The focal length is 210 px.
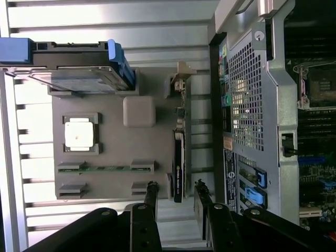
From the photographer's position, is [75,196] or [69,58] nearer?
[69,58]

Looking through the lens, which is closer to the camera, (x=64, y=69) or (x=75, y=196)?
(x=64, y=69)

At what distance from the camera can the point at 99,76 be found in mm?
210

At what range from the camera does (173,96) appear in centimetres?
32.4

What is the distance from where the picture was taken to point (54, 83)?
23.7 centimetres

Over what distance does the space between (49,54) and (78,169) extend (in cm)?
18.3

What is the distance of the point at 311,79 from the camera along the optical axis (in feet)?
1.044

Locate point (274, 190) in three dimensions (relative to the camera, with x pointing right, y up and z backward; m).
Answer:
(0.093, -0.054, -0.179)

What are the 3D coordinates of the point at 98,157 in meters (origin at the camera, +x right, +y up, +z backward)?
(-0.110, -0.047, -0.328)

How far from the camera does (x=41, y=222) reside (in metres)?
0.337

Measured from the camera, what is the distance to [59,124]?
32.1cm

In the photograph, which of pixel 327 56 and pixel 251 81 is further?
pixel 327 56

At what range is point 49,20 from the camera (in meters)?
0.326

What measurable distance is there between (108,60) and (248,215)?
0.155m

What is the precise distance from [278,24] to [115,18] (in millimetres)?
247

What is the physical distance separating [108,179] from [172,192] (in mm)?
114

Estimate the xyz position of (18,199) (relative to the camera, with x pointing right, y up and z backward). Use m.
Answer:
(-0.242, -0.116, -0.333)

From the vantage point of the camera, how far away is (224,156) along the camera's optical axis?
32.2 cm

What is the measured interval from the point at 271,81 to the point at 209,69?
0.550 ft

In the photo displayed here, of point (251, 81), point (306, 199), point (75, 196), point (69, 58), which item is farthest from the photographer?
point (306, 199)

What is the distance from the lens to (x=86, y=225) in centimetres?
8.6

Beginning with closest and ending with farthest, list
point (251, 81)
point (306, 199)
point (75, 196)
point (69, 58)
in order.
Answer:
1. point (69, 58)
2. point (251, 81)
3. point (75, 196)
4. point (306, 199)

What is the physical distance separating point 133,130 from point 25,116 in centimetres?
17.7
